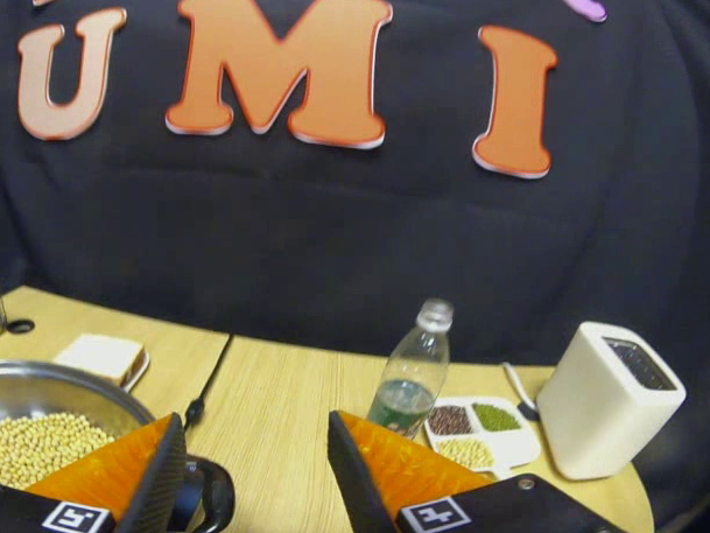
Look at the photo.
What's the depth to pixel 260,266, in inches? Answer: 24.1 in
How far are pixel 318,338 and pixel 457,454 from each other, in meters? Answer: 0.369 m
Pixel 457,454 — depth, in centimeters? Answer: 37.5 cm
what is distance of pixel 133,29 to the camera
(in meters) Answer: 0.430 m
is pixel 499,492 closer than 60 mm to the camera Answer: nope
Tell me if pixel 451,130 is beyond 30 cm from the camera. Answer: yep
